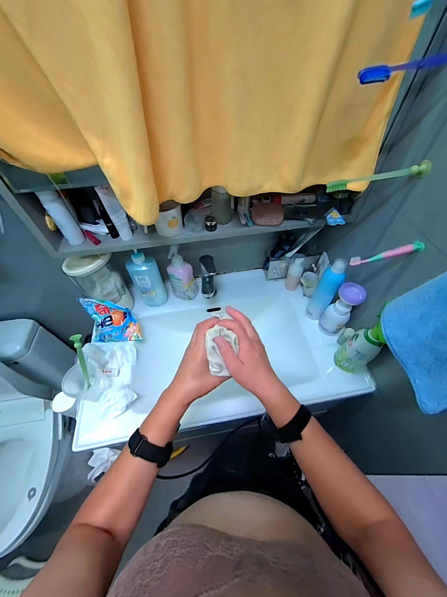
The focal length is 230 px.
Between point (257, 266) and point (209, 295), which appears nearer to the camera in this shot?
point (209, 295)

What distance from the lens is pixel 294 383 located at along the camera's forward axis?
77.9 cm

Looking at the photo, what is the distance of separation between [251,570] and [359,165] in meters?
0.627

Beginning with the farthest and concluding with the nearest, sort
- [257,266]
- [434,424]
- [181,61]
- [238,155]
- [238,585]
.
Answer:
1. [257,266]
2. [434,424]
3. [238,155]
4. [181,61]
5. [238,585]

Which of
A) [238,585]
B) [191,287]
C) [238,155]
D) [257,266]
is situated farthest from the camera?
[257,266]

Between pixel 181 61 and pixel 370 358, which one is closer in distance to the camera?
pixel 181 61

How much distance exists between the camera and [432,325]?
0.340m

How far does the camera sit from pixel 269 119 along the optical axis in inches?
15.41

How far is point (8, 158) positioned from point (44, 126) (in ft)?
0.266

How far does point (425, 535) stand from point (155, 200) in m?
1.731

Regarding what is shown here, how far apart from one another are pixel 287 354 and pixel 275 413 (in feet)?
1.481

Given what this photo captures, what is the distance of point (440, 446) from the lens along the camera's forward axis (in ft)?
1.612

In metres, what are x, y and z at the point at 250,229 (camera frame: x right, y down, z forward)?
(0.069, -0.178, 0.595)

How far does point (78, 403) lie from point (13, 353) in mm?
392

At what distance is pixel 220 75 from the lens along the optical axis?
33.8 cm

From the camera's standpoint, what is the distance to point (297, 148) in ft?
1.399

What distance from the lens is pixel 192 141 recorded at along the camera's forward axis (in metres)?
0.397

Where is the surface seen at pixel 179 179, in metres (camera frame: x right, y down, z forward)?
(-0.081, -0.221, 0.430)

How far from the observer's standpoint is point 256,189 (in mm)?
467

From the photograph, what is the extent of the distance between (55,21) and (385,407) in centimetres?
95.6

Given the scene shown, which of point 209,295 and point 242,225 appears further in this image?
point 209,295

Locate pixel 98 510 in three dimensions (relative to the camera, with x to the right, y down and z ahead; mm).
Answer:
(-163, 276, 302)

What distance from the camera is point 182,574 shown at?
0.676ft
